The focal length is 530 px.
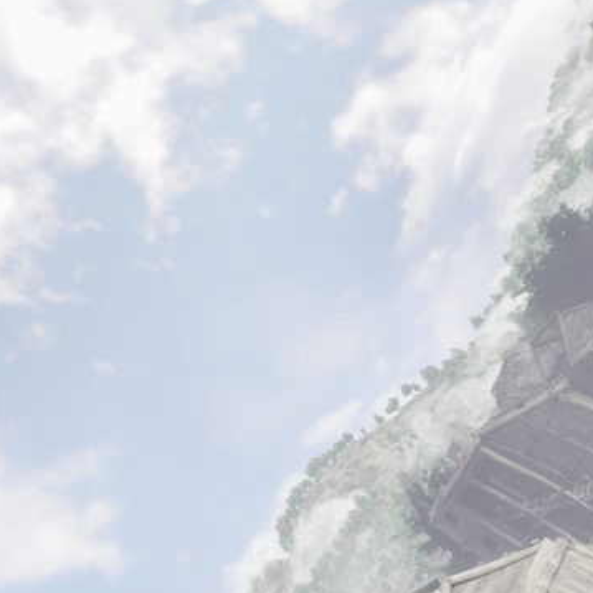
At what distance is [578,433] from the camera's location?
34548mm

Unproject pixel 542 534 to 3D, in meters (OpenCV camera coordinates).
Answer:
(16.67, 16.44, 35.10)

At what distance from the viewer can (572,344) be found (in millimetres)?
44410

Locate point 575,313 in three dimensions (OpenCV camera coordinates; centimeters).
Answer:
(2333, 202, 4674)

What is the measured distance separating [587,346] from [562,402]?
31.6ft

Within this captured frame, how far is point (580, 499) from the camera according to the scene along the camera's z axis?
3232cm

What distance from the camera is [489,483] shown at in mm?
36978

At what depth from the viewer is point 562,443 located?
35.0 meters

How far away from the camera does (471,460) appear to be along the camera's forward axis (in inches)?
1395

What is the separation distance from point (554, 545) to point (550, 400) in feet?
53.1

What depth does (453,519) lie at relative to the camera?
3827cm

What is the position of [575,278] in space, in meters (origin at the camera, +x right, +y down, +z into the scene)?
(26.44, -0.98, 53.54)

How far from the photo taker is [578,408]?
1363 inches

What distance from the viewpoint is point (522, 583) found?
19763mm

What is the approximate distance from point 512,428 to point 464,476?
4.66 metres
